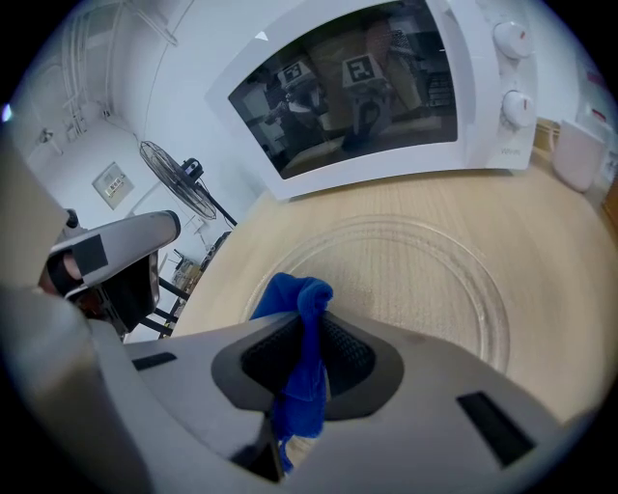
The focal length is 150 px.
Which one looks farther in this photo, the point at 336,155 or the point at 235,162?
the point at 235,162

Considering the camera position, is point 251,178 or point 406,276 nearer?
point 406,276

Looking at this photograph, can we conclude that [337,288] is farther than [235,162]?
No

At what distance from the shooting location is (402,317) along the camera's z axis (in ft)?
0.307

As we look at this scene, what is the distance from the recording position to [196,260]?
2.077m

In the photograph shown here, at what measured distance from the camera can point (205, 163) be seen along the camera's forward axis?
1243 mm

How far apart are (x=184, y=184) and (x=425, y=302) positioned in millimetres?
1359

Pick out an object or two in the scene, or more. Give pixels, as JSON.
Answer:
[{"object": "blue cloth", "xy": [296, 300]}, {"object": "glass plate", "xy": [416, 253]}]

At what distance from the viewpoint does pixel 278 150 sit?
0.682 feet

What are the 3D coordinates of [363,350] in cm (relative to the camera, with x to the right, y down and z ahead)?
(2.6, 5.3, 6.1)

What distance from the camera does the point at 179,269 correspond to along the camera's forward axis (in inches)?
70.96

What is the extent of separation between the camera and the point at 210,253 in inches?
86.40

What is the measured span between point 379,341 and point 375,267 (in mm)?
77

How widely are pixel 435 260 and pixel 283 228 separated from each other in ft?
0.718

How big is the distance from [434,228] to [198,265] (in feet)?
8.848

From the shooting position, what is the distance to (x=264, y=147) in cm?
20.9

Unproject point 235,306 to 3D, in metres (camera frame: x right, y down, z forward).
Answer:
(-0.106, 0.088, 0.183)

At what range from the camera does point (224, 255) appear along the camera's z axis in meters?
0.302
